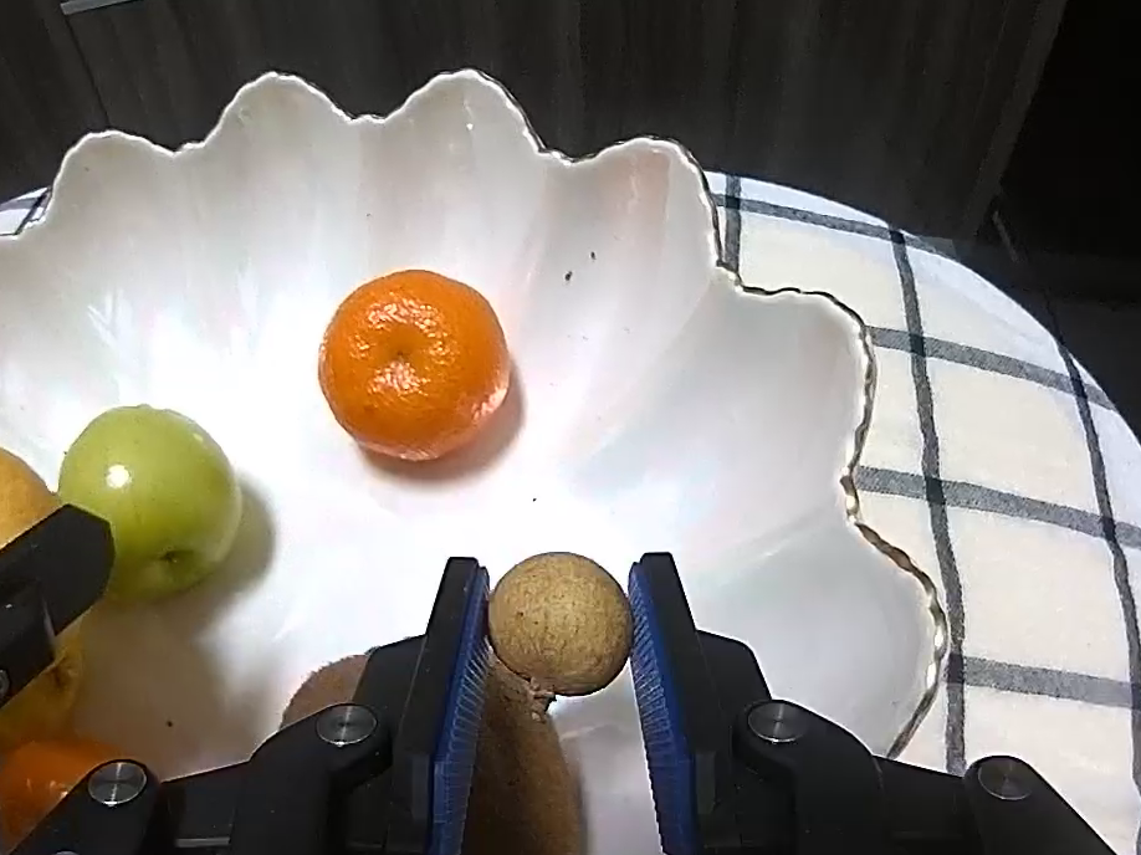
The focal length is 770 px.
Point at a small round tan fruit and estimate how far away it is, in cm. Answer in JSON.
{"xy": [559, 624], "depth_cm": 10.8}
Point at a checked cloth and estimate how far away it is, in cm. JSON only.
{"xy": [993, 416], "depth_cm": 21.4}
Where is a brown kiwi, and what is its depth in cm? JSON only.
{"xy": [508, 804], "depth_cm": 11.5}
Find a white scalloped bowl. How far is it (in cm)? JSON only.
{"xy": [670, 295], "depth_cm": 18.3}
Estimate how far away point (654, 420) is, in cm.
18.6
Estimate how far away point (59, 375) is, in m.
0.208
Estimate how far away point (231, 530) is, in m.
0.174
